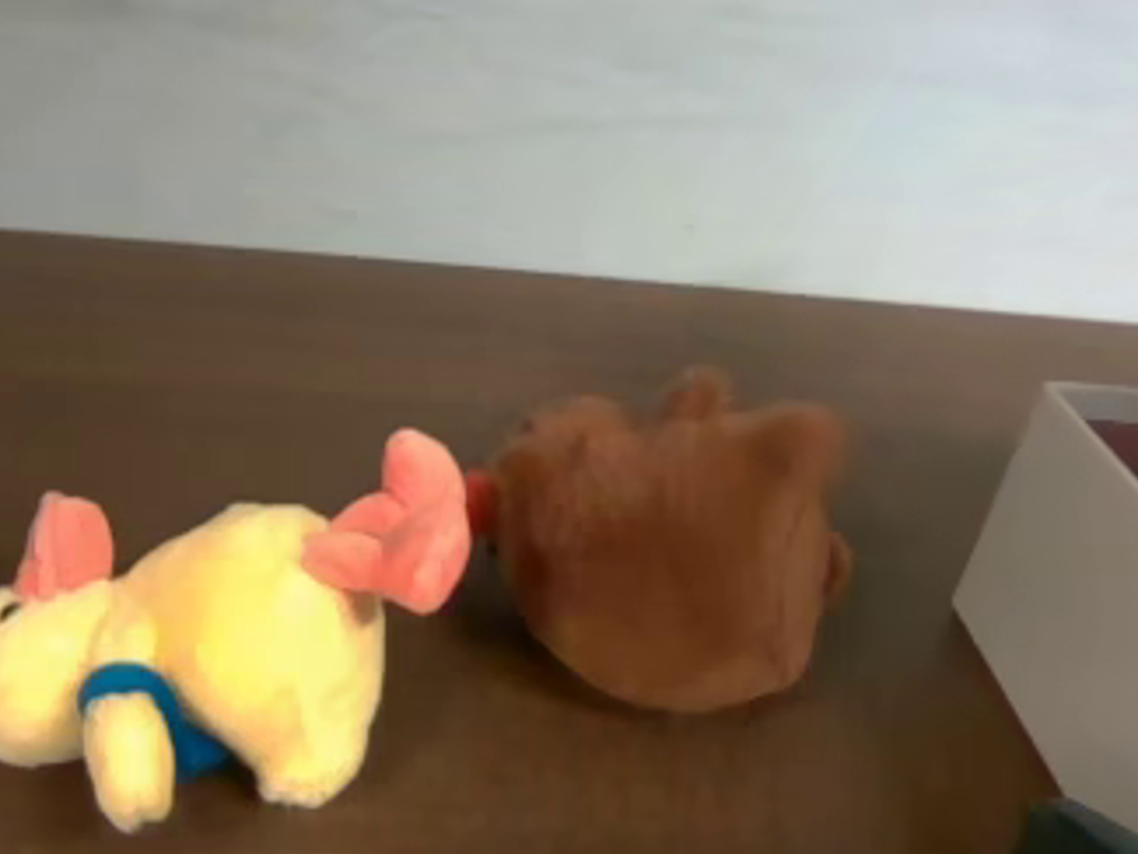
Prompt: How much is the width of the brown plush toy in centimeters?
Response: 9.7 centimeters

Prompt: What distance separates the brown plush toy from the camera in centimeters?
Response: 32.8 centimeters

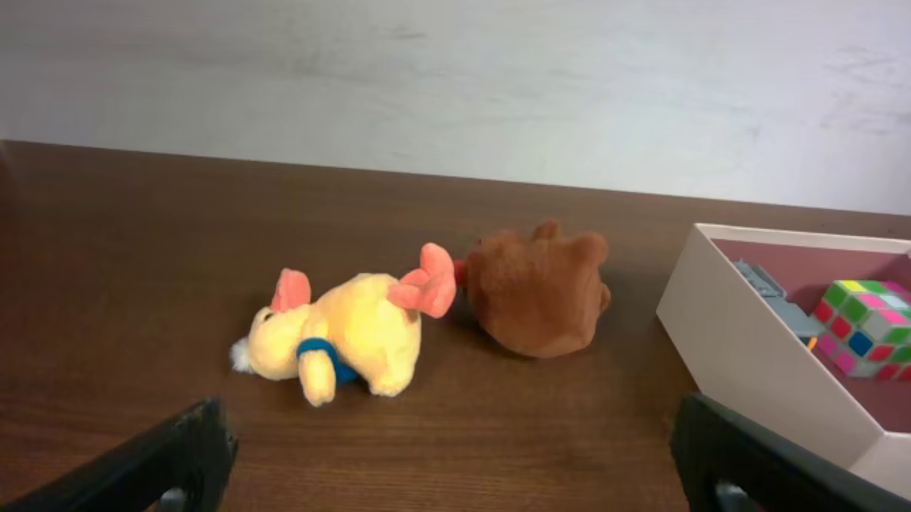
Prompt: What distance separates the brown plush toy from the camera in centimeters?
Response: 32.5 centimeters

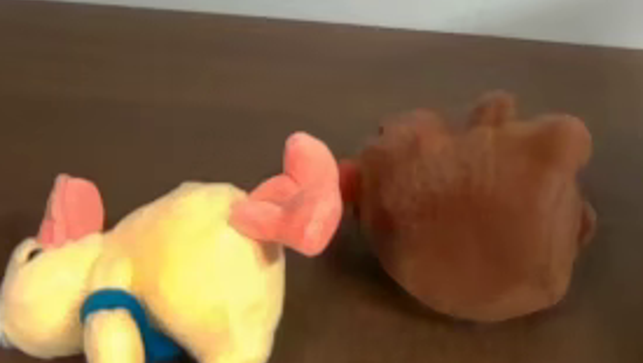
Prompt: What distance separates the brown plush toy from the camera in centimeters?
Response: 32.6 centimeters

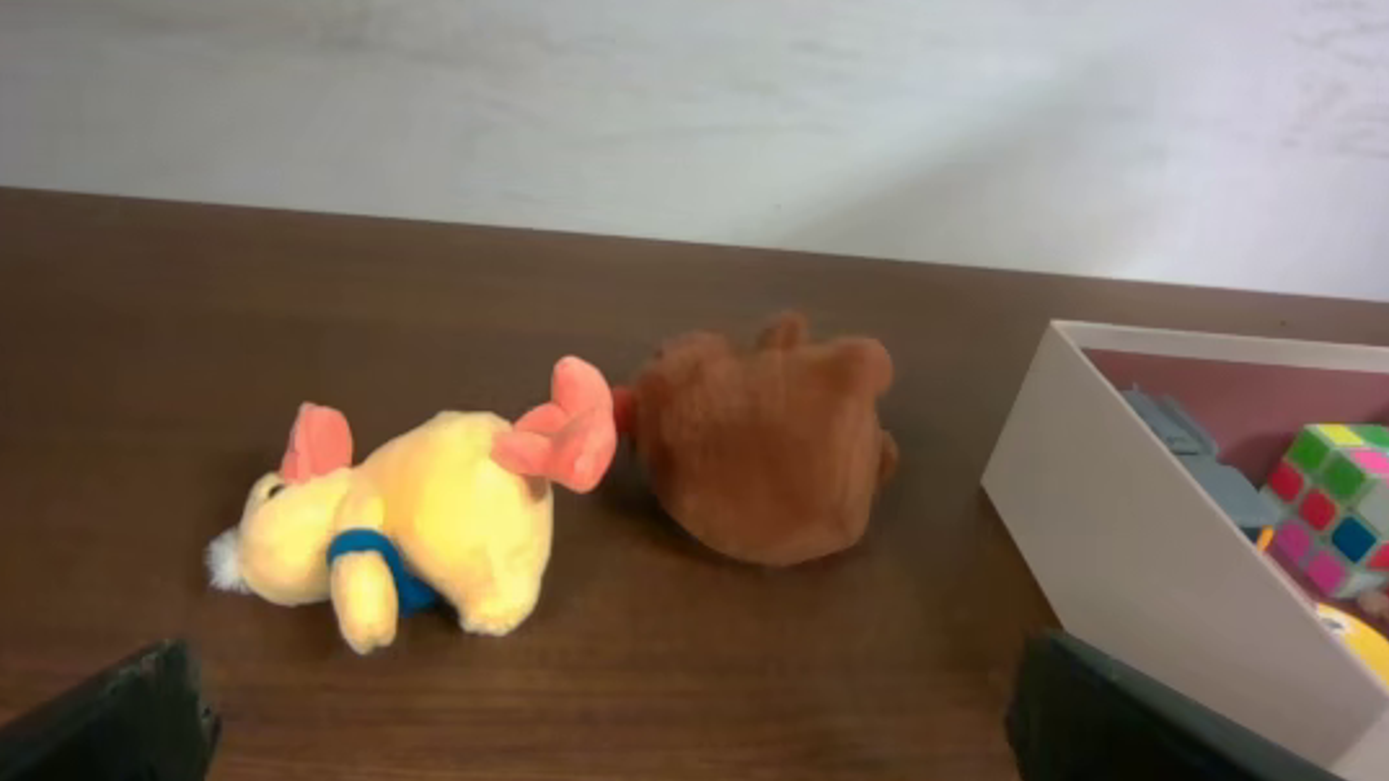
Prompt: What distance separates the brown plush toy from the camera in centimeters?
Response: 32.5 centimeters

